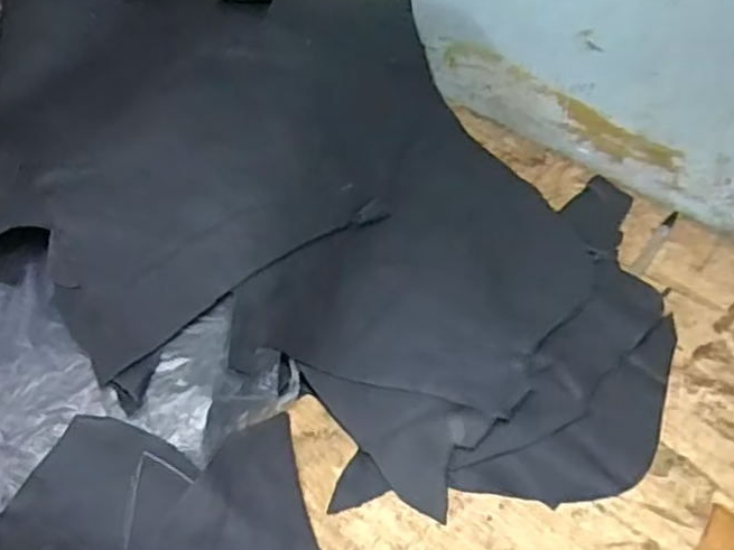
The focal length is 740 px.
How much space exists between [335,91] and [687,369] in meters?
0.30

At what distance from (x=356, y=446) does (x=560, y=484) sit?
0.390 ft

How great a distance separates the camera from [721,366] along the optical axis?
0.49 m

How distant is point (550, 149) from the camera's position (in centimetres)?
63.6

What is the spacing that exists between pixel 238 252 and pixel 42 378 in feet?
0.43

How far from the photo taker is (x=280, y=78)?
517mm

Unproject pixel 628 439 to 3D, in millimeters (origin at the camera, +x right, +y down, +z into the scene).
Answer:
(154, 98, 450)

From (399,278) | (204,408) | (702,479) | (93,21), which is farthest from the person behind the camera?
(93,21)

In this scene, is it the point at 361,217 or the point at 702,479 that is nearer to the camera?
the point at 702,479

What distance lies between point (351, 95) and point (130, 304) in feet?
0.79

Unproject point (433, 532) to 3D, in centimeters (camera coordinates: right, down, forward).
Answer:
(3.6, 14.4, 41.1)

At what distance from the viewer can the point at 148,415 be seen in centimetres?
38.6

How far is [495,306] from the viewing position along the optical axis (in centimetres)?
49.1

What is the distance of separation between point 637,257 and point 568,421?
0.16m

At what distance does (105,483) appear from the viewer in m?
0.36

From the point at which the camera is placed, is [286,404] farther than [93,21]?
No

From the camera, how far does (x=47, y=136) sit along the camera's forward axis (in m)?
0.49

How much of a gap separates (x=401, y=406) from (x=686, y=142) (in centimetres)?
30.4

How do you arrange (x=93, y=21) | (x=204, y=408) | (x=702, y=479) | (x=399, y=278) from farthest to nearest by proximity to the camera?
(x=93, y=21)
(x=399, y=278)
(x=702, y=479)
(x=204, y=408)

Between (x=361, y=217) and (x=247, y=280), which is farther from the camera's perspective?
(x=361, y=217)

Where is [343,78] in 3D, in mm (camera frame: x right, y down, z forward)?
(-18, -145, 558)

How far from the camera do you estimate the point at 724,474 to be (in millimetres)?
439

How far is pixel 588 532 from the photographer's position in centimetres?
41.5
